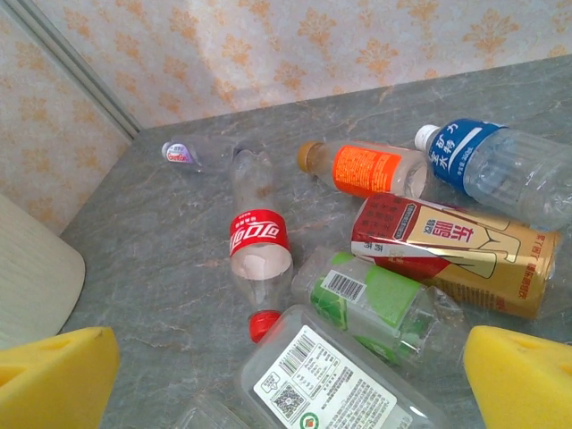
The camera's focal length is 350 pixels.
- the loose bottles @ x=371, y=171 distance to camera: 33 centimeters
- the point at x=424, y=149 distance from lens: 37 centimeters
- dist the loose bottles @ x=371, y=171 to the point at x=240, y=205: 14 centimeters
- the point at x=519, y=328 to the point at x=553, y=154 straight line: 13 centimeters
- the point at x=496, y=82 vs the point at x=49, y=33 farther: the point at x=49, y=33
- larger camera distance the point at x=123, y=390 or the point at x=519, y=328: the point at x=123, y=390
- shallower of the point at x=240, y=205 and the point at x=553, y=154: the point at x=553, y=154
